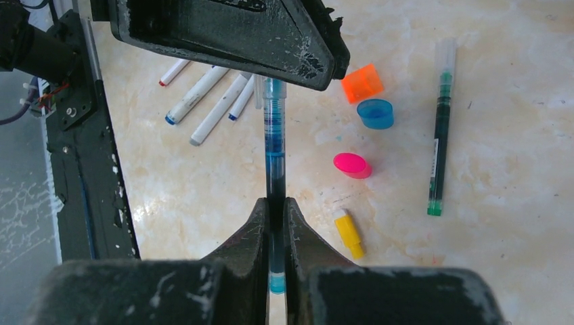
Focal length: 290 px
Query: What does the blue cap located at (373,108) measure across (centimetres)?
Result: approx. 2.6 centimetres
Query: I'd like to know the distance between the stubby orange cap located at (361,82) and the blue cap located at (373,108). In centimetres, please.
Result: approx. 3.6 centimetres
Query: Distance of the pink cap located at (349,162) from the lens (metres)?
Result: approx. 0.225 metres
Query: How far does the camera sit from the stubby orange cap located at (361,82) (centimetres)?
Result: approx. 25.0 centimetres
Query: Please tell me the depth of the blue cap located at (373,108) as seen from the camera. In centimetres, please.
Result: approx. 22.7 centimetres
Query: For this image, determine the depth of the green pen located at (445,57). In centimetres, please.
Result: approx. 23.8 centimetres
